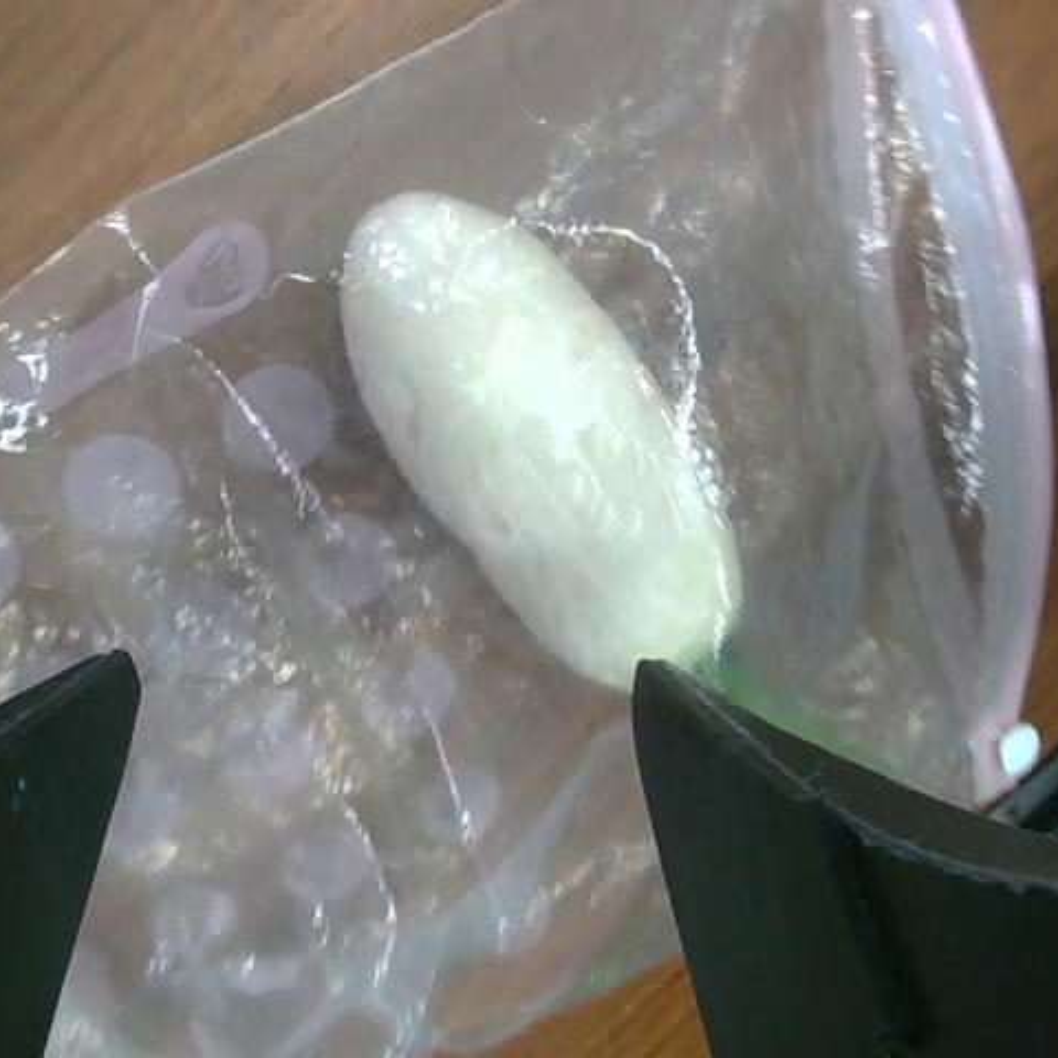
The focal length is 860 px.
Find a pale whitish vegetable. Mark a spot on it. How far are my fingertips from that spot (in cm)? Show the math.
Where the fingertips would meet: pixel (381, 678), depth ≈ 14.8 cm
Pale whitish vegetable: pixel (536, 486), depth ≈ 17.5 cm
Forward = object depth − fingertip depth = 17.5 − 14.8 = 2.7 cm
Right of the fingertips ≈ 3.0 cm
Down from the fingertips ≈ -3.5 cm
Straight-line distance = √(forward² + right² + down²) = √(2.7² + 3.0² + (-3.5)²) = 5.3 cm
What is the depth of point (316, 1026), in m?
0.259
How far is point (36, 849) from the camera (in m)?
0.110
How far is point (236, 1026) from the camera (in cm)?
25.4
